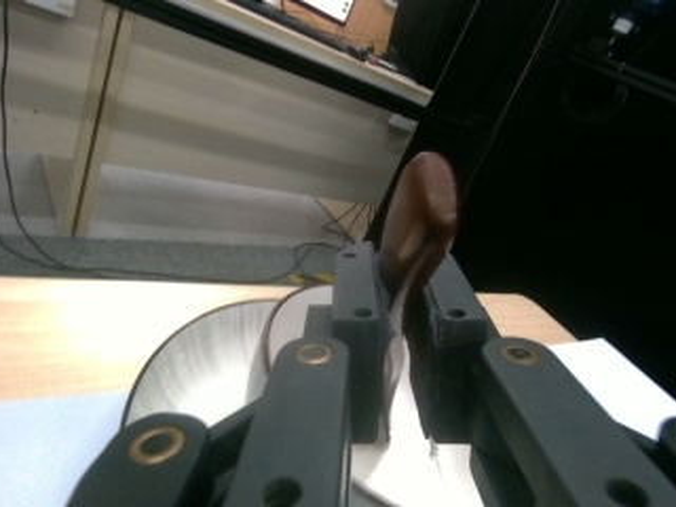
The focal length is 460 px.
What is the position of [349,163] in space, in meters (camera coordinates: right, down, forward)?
(0.046, -0.348, 1.782)

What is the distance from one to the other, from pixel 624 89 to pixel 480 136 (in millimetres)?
388

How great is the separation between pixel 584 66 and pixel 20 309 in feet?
4.697

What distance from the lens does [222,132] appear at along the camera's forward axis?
1.391 meters

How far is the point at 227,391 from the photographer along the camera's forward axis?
20.9cm

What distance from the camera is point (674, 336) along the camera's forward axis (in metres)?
1.077

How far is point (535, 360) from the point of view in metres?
0.064

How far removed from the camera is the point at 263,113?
56.33 inches

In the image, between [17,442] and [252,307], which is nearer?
[17,442]

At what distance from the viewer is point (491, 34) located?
1.208 meters

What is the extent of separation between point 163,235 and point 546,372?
160.3cm

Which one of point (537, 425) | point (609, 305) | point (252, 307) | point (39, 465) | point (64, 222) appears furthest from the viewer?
point (64, 222)

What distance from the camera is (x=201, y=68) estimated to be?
48.87 inches

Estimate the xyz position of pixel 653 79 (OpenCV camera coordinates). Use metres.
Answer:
(0.788, -0.435, 1.120)

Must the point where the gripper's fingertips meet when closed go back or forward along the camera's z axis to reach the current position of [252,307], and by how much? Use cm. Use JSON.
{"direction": "forward", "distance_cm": 12.3}

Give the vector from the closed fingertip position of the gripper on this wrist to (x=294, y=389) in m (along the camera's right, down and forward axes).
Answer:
(-0.018, 0.011, -0.052)

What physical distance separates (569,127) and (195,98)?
1.085 m

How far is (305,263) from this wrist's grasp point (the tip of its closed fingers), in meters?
1.738

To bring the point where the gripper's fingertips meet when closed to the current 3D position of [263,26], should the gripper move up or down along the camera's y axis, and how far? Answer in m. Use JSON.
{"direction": "up", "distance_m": 0.612}

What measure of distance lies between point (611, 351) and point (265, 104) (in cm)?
120.1

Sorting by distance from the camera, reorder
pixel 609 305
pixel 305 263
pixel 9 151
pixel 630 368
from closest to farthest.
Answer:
pixel 630 368 < pixel 9 151 < pixel 609 305 < pixel 305 263

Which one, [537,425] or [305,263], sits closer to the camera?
[537,425]

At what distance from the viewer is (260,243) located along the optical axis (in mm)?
1807

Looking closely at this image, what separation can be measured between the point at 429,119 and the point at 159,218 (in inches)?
38.27

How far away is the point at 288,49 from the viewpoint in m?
0.931

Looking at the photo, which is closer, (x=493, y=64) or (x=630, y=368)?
(x=630, y=368)

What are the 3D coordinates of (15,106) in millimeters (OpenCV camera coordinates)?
(-733, -334, 1049)
